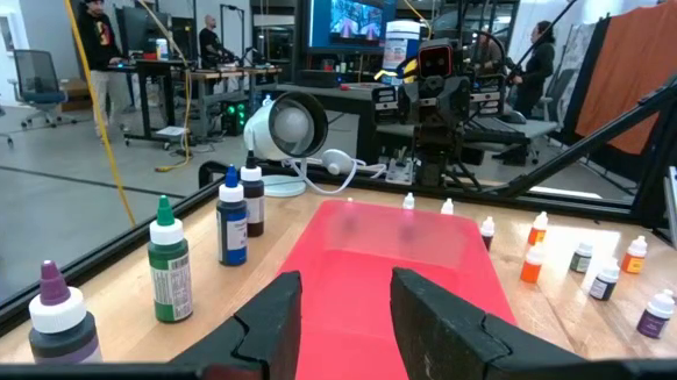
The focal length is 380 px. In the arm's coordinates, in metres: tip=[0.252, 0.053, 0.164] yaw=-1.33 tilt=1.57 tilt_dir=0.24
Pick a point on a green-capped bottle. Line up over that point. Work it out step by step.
Green-capped bottle: at (169, 244)
Spot straight below the gripper: below the picture
Offset right in the picture ≈ -0.125 m
Offset up in the picture ≈ 0.194 m
Picture right, in the arm's axes = (cos(yaw), sin(yaw)) = (cos(-1.33), sin(-1.33)) = (0.238, -0.971)
Picture up, in the arm's axes = (-sin(yaw), cos(yaw)) = (0.971, 0.238)
Move = offset right × picture right + offset up × picture up = -0.125 × (0.238, -0.971) + 0.194 × (0.971, 0.238) = (0.159, 0.168) m
Target = tip + move = (0.252, 0.053) + (0.159, 0.168) = (0.411, 0.221) m
Length of the move = √(0.159² + 0.168²) = 0.231 m
Lined up to begin with (within 0.02 m)? 0.231 ≥ 0.02, so no
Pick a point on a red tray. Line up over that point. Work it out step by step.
Red tray: at (363, 238)
Spot straight below the gripper: below the picture
Offset right in the picture ≈ 0.064 m
Offset up in the picture ≈ 0.337 m
Picture right, in the arm's axes = (cos(yaw), sin(yaw)) = (cos(-1.33), sin(-1.33)) = (0.238, -0.971)
Picture up, in the arm's axes = (-sin(yaw), cos(yaw)) = (0.971, 0.238)
Move = offset right × picture right + offset up × picture up = 0.064 × (0.238, -0.971) + 0.337 × (0.971, 0.238) = (0.342, 0.018) m
Target = tip + move = (0.252, 0.053) + (0.342, 0.018) = (0.594, 0.071) m
Length of the move = √(0.342² + 0.018²) = 0.342 m
Lined up to begin with (within 0.02 m)? 0.342 ≥ 0.02, so no
